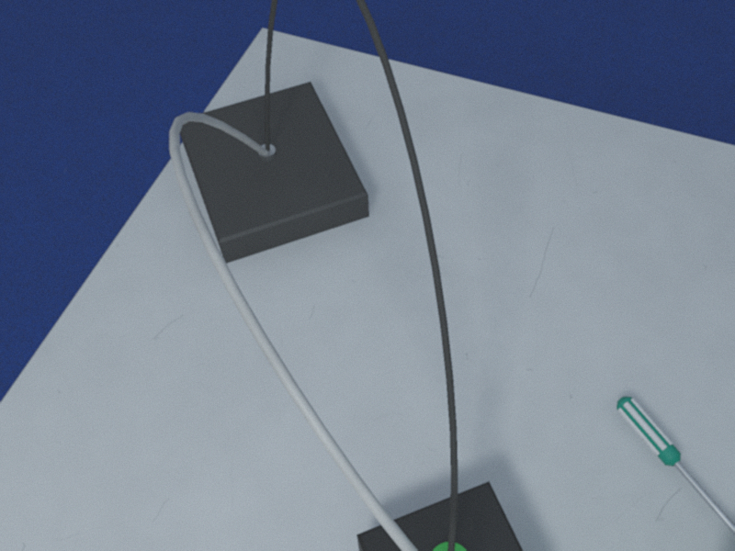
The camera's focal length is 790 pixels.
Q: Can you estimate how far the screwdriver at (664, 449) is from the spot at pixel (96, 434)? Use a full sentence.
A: The distance separating the spot at pixel (96, 434) and the screwdriver at (664, 449) is roughly 14.1 in.
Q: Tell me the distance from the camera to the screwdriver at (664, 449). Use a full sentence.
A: Looking through the camera, the screwdriver at (664, 449) is about 18.9 in away.
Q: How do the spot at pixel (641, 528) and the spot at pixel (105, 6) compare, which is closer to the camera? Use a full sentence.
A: Of the spot at pixel (641, 528) and the spot at pixel (105, 6), the one in front from the camera's view is the spot at pixel (641, 528).
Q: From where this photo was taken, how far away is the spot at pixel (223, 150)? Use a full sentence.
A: The depth of the spot at pixel (223, 150) is 23.7 in.
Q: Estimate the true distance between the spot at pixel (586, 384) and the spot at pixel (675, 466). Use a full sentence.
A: The actual distance between the spot at pixel (586, 384) and the spot at pixel (675, 466) is close to 2.9 in.
